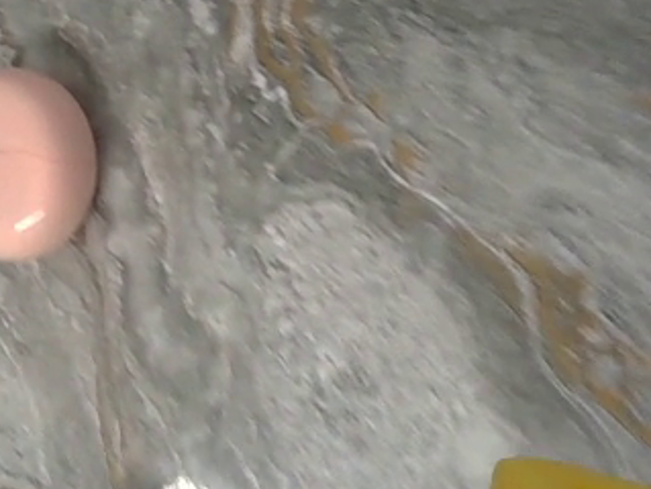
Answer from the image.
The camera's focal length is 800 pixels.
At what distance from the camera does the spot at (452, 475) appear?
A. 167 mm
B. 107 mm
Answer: A.
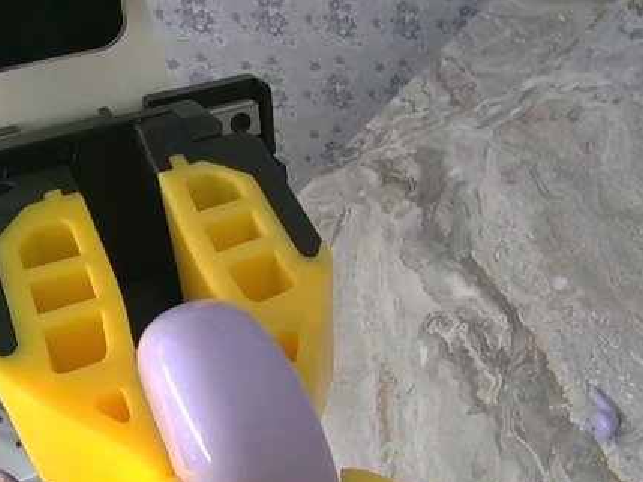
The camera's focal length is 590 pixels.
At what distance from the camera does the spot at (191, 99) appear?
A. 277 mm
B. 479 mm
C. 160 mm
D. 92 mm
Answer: C.
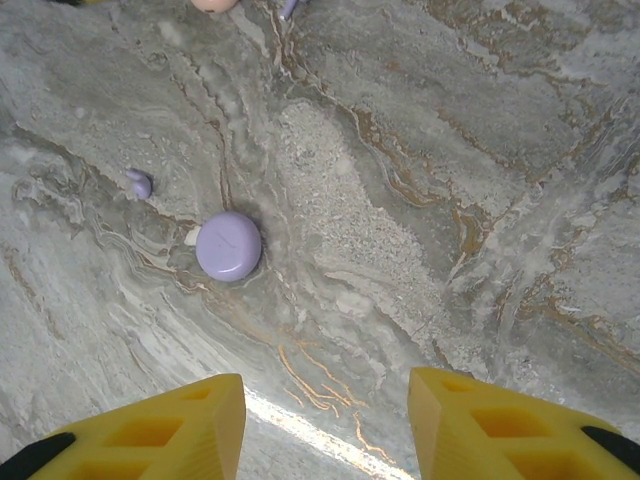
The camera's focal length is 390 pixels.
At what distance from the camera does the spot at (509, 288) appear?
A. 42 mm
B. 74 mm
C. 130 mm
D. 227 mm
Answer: D.
